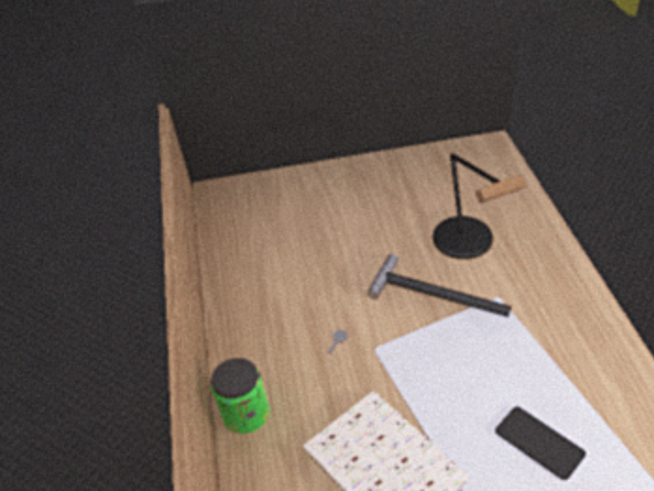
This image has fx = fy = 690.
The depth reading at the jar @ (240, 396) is 1.11 m.
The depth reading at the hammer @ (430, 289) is 1.35 m.
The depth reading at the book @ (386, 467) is 1.09 m.
